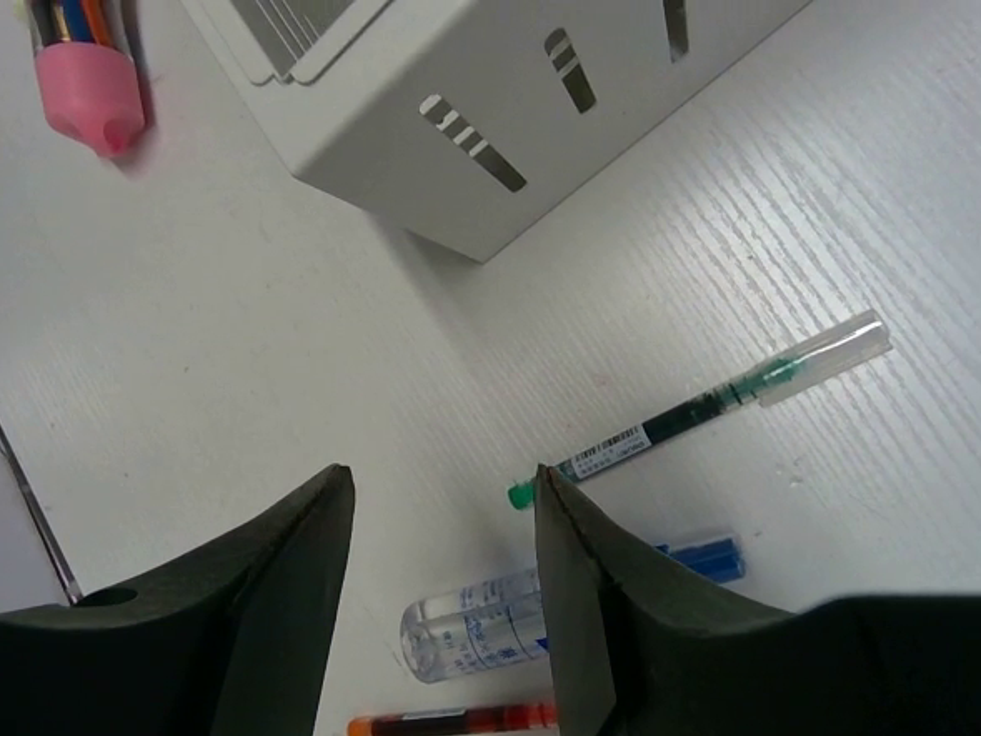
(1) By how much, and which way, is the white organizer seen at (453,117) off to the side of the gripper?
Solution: 0.2 cm right
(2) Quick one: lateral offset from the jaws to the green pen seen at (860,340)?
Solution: 13.5 cm right
